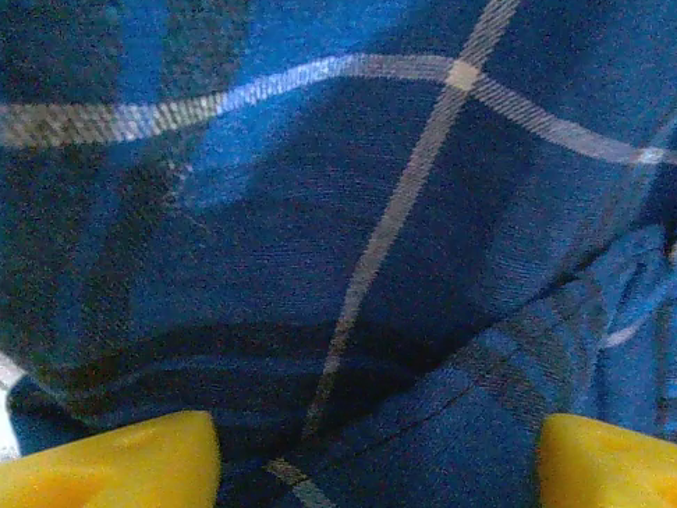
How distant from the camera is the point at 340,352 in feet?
0.364

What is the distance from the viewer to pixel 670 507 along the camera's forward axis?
61mm

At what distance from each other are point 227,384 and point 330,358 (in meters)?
0.021

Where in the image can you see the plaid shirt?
(401,219)

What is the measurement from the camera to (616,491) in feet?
0.209

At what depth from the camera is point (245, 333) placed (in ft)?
0.339

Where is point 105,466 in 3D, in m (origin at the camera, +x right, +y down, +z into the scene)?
(-0.031, 0.028, 0.073)

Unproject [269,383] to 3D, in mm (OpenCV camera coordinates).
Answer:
(-13, 25, 107)

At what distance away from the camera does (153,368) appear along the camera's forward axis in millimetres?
99

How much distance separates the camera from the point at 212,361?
4.03 inches

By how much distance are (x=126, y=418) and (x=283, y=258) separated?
4.0 centimetres

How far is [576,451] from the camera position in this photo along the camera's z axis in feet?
0.249

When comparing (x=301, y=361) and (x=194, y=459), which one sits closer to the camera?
(x=194, y=459)

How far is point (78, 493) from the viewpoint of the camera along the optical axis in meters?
0.074

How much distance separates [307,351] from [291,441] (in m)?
0.019

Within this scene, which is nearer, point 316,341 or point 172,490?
point 172,490
